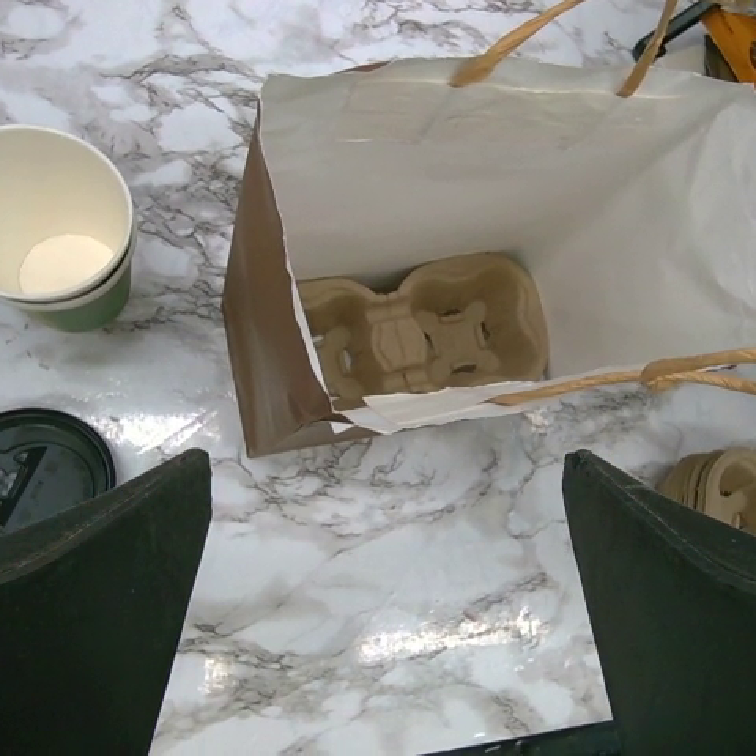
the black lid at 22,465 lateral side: left
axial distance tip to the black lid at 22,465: 11.7 cm
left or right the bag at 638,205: right
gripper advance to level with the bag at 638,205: 19.5 cm
